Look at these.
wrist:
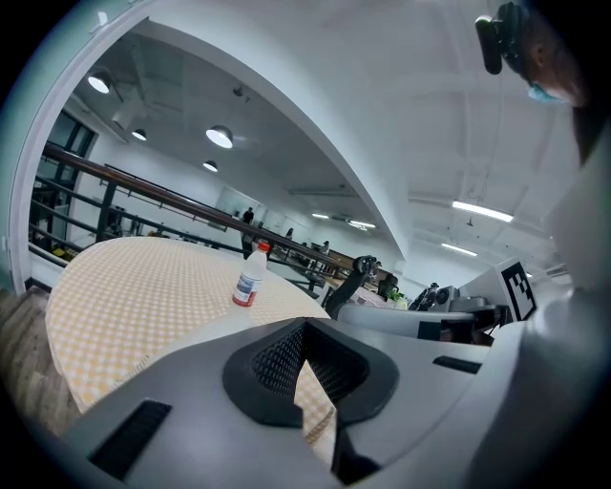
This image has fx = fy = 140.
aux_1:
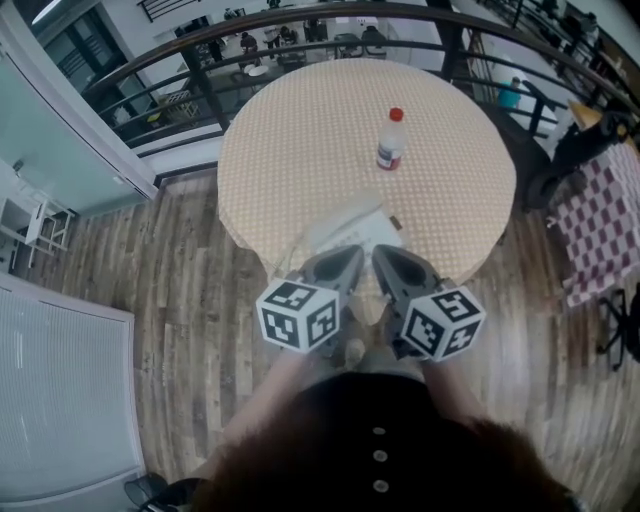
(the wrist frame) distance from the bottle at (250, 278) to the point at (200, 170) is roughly 6.18 metres
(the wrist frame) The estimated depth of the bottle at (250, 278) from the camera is 0.38 metres.
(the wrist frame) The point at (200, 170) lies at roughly 4.32 metres from the camera.
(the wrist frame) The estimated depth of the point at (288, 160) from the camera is 4.21 metres.
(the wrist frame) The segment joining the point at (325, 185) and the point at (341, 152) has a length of 3.64 metres.
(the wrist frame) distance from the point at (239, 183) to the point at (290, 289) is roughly 5.69 metres
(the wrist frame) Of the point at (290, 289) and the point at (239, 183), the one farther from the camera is the point at (239, 183).
